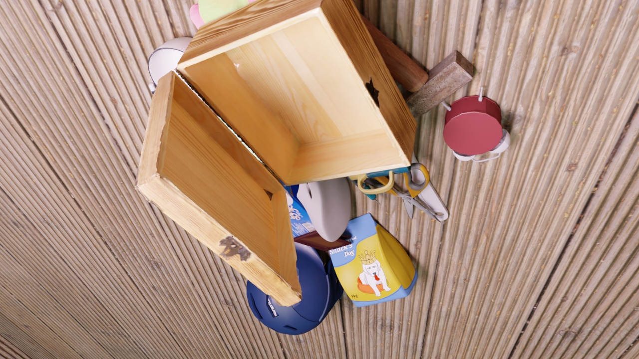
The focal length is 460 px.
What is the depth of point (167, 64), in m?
0.770
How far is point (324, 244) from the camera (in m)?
1.026
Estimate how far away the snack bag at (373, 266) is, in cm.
108.2
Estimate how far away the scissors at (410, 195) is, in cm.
91.5
